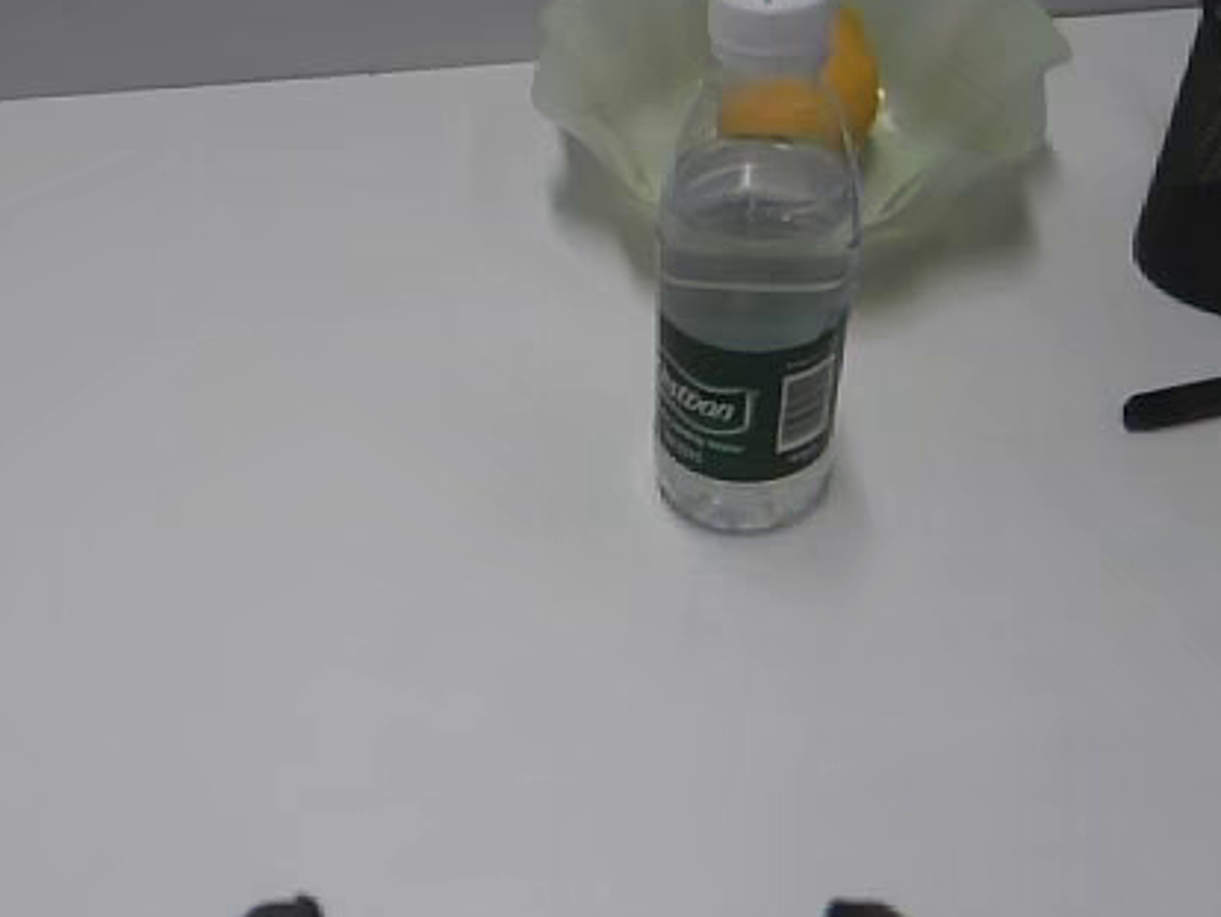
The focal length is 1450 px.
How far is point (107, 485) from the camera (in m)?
0.502
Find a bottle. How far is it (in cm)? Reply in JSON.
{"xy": [759, 213], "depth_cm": 39.6}
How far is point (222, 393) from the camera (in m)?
0.532
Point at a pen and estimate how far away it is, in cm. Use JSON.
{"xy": [1172, 405], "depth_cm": 49.7}
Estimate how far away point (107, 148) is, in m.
0.644
